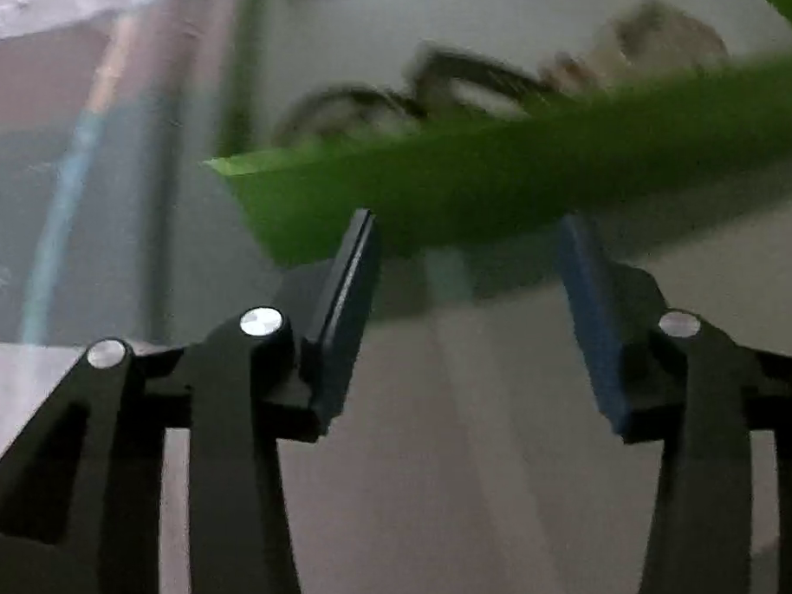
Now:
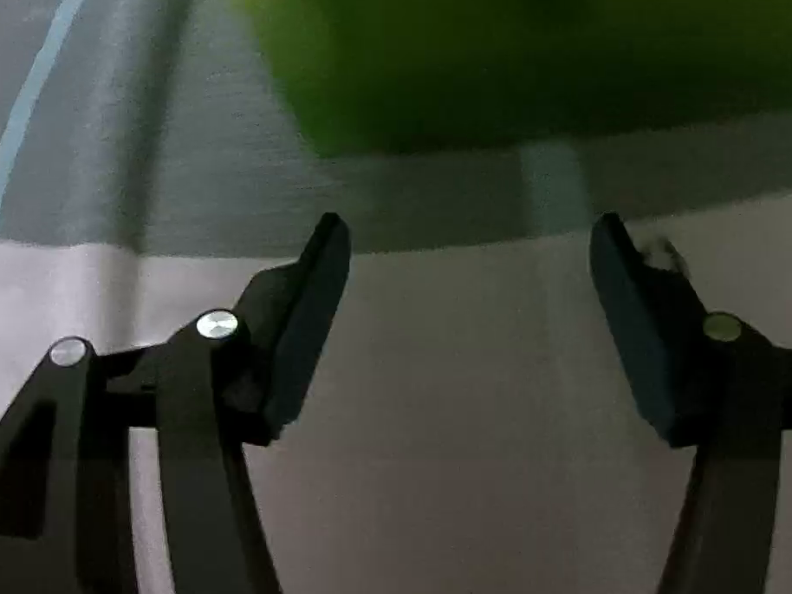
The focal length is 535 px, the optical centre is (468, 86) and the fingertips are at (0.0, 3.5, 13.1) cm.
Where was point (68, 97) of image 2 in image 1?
[88, 240]
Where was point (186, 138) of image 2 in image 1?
[191, 271]
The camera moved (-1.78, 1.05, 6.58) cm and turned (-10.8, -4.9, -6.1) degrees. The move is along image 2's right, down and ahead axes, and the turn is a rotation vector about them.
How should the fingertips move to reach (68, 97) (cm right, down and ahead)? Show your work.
Same point in image 1: (88, 240)
Lens distortion: too large to triangulate
Estimated depth ≈ 16.4 cm
Right of the camera ≈ -15.4 cm
Down from the camera ≈ 0.4 cm
Offset = (right, down, depth) - fingertips = (-15.4, 0.4, 16.4) - (0.0, 3.5, 13.1) = (-15.4, -3.1, 3.3) cm
Between the fingers? no
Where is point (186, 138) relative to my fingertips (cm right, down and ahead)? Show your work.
Same point in image 1: (191, 271)
Lens distortion: too large to triangulate
Estimated depth ≈ 15.4 cm
Right of the camera ≈ -9.0 cm
Down from the camera ≈ 1.7 cm
Offset = (right, down, depth) - fingertips = (-9.0, 1.7, 15.4) - (0.0, 3.5, 13.1) = (-9.0, -1.8, 2.3) cm
Between the fingers? no
